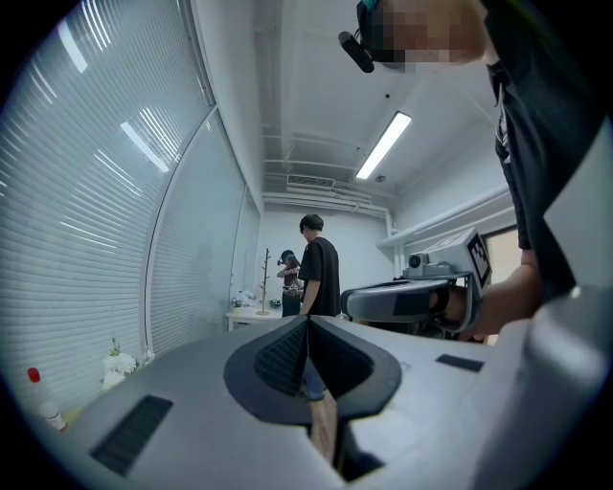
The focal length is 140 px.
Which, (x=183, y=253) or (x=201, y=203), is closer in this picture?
(x=183, y=253)

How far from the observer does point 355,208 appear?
10.020ft

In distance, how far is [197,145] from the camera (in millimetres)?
711

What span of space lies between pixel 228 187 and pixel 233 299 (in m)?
1.259

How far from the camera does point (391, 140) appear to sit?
1395 millimetres

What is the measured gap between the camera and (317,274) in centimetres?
108.5

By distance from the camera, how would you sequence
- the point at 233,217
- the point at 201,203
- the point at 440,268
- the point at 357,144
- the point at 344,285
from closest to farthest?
the point at 440,268 < the point at 201,203 < the point at 233,217 < the point at 357,144 < the point at 344,285

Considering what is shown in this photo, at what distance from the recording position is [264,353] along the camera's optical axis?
0.202 feet

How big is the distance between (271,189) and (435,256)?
10.561ft

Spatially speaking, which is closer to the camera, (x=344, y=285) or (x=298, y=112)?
(x=298, y=112)

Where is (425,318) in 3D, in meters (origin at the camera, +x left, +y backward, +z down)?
(-0.106, -0.099, 0.067)

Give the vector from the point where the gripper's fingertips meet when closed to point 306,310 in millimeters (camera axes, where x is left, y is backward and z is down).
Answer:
(19, -940, 465)

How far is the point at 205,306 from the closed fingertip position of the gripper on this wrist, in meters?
1.287

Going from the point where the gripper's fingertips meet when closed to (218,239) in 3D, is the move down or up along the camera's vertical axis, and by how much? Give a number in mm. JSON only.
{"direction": "up", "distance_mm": 89}

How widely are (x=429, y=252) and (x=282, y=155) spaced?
9.430 feet

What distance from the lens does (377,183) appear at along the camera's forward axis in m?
2.943

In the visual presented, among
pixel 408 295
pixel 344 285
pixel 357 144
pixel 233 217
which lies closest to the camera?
pixel 408 295

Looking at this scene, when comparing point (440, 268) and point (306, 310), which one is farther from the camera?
point (306, 310)

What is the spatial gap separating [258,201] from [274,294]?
1.814 m

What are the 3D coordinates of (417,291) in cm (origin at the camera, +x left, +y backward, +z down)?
(-9.6, -10.5, 4.2)

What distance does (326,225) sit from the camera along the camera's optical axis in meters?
3.232

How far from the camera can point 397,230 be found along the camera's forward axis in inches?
116.81

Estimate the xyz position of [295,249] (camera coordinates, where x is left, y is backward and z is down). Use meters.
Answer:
(0.253, -3.013, 0.122)

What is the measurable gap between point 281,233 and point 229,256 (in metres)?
1.631

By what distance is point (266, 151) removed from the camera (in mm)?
2438

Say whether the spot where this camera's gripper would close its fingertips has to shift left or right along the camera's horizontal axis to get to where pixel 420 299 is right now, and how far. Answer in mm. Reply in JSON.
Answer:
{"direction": "right", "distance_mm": 91}

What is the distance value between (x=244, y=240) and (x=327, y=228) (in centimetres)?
185.8
